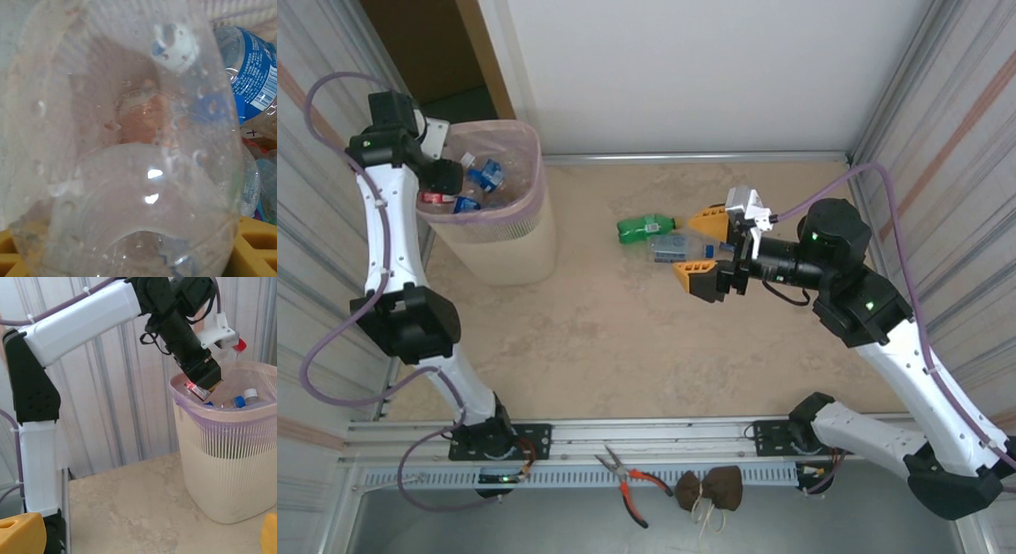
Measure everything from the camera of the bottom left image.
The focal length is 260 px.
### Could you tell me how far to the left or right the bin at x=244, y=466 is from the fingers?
right: 0.174 m

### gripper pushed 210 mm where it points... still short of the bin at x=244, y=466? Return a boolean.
true

